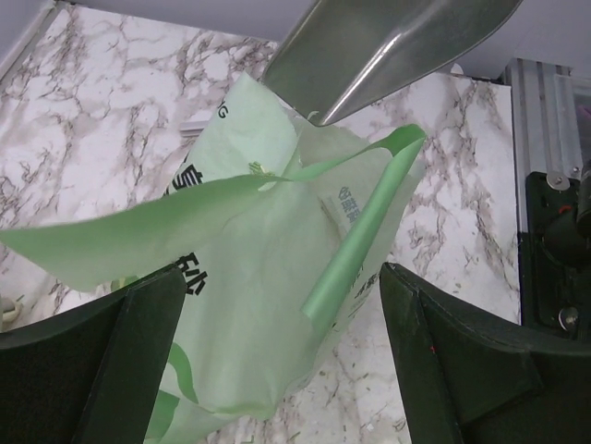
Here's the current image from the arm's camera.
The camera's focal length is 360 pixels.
From where this photo was taken, how far away is the surface at (352,254)? Round it. -> Roughly 15 centimetres
camera to the surface at (259,273) distance pls
Round it. -> Roughly 19 centimetres
The surface at (364,393) closer than the surface at (76,34)? Answer yes or no. -> Yes
What's the depth to the surface at (527,278)? Round it. -> Roughly 41 centimetres
Give me the range from the camera to the surface at (362,74). Round it. -> Roughly 21 centimetres
Estimate the distance that separates the surface at (364,393) and the surface at (259,273). Round it. -> Roughly 24 centimetres
In this image, is the surface at (370,363) over 20 centimetres away from the camera? Answer yes or no. -> Yes
